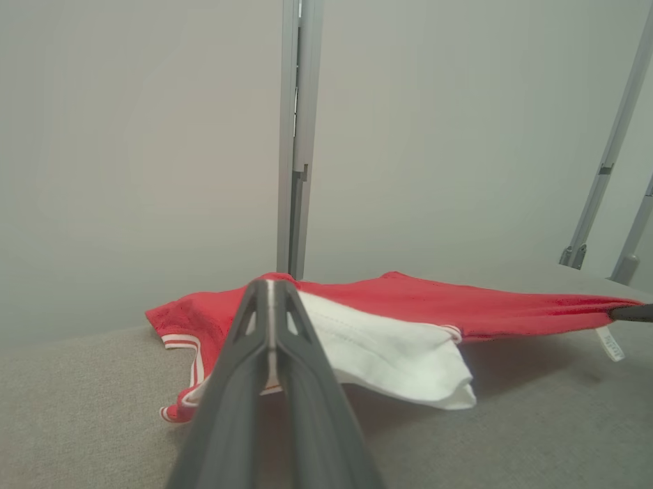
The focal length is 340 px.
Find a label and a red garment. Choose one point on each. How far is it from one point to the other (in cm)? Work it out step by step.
Label: pixel (612, 349), depth ≈ 28.6 cm
Red garment: pixel (491, 314), depth ≈ 27.8 cm
Gap across the image ≈ 12.3 cm
Depth gap = 28.6 - 27.8 = 0.8 cm
Total distance = √(gap across the image² + depth gap²) = √(12.3² + 0.8²) = 12.3 cm
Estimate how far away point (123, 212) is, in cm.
58.1
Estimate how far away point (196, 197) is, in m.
0.617
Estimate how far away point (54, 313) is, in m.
0.602
